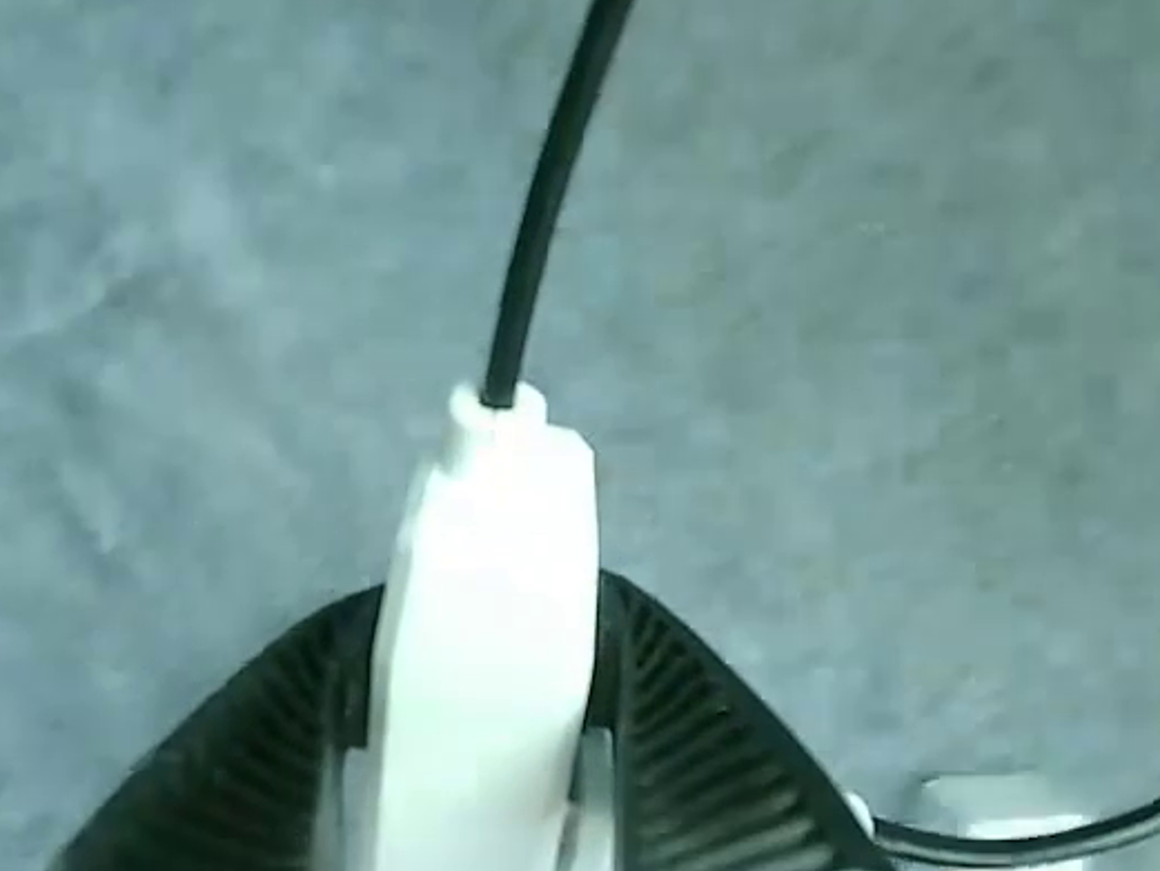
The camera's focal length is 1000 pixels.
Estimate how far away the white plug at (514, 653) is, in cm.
11.0
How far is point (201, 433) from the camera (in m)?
0.172
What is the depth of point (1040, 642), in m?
0.215
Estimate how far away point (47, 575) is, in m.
0.172
